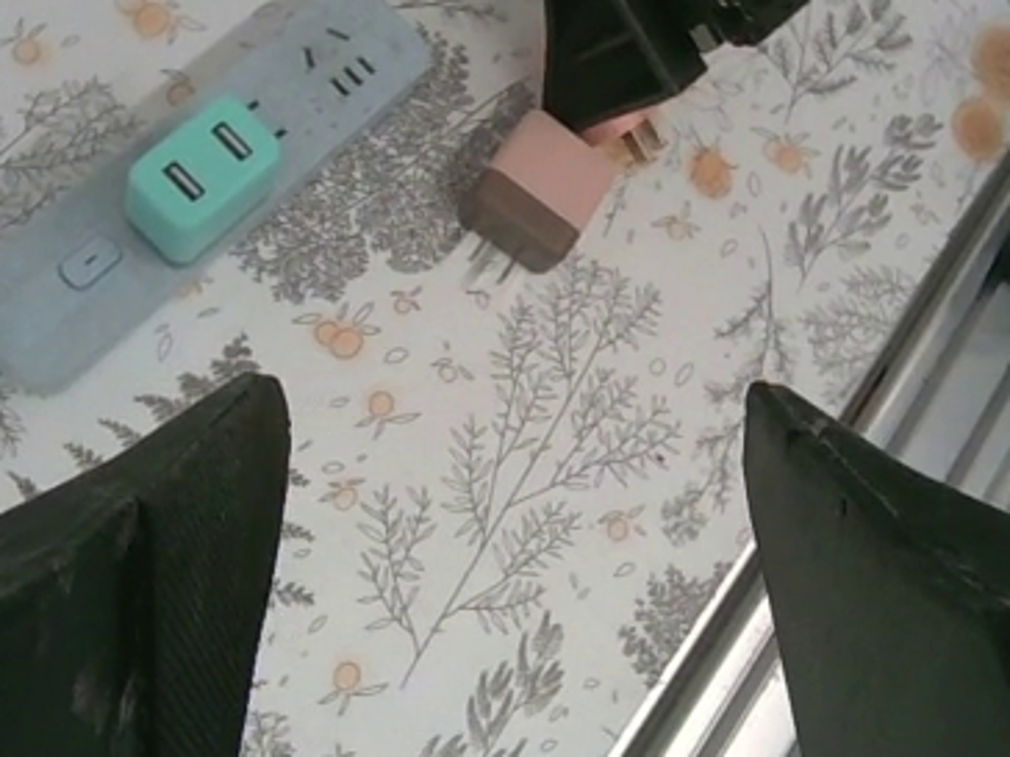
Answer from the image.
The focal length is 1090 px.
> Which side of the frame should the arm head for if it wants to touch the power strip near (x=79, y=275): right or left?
left
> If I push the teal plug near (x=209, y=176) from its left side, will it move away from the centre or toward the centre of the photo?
toward the centre
